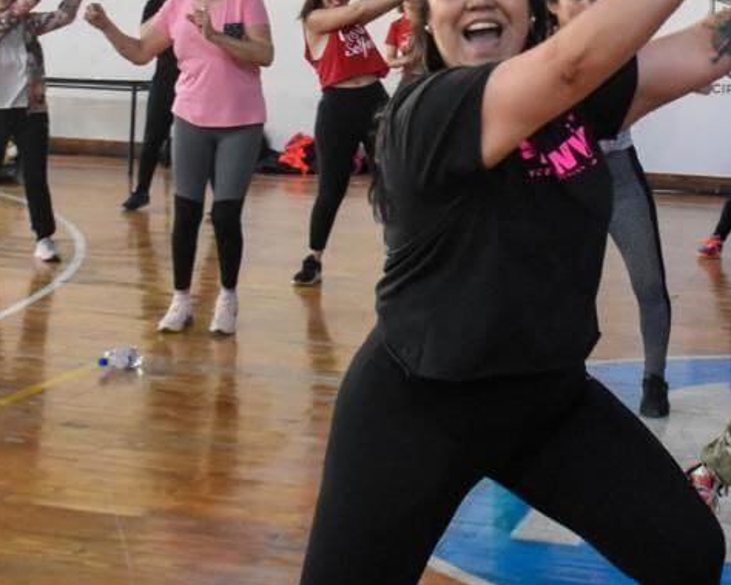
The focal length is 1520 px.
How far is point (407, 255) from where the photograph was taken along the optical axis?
98.9 inches

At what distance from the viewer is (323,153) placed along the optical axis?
8424 millimetres

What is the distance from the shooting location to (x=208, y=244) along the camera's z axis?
1007cm

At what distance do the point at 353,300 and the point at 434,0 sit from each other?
570 centimetres

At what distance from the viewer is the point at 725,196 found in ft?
47.1

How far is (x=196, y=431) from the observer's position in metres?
5.64

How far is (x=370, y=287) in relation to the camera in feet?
28.1

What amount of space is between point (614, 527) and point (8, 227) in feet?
28.4

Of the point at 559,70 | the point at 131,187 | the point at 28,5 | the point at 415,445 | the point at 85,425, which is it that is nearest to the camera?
the point at 559,70

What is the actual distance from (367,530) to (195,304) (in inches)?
216

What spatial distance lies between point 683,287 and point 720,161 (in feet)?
20.7

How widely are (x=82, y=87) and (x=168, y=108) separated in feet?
15.4

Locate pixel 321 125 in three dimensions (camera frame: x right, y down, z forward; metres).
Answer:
(-0.24, -0.92, 8.43)

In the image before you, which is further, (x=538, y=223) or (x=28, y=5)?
(x=28, y=5)

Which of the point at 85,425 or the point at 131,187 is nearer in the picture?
the point at 85,425

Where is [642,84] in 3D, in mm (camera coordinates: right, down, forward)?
(475, -358, 2578)

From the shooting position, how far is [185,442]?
5493mm

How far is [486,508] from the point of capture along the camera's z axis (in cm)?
478

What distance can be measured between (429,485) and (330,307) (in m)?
5.51

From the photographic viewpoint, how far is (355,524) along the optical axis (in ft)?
8.39

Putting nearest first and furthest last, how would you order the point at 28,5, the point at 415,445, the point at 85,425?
the point at 415,445 < the point at 85,425 < the point at 28,5

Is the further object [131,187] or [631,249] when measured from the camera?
[131,187]

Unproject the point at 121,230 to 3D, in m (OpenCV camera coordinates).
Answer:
(-1.68, -0.43, 10.75)
